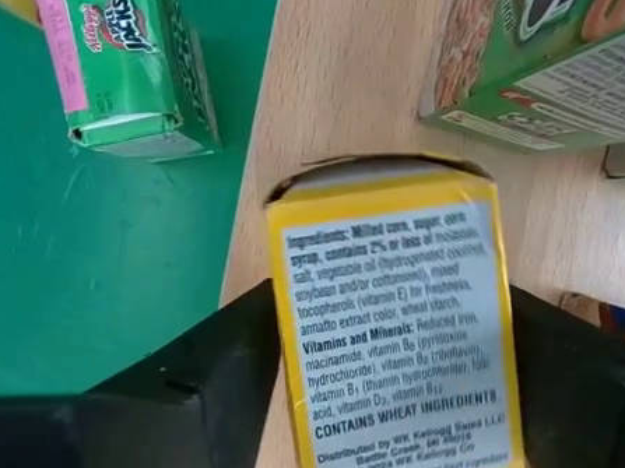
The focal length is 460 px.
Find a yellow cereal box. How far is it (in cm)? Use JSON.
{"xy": [386, 324], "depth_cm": 7.9}
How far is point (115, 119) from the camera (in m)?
0.157
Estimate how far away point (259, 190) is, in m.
0.145
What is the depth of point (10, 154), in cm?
26.4
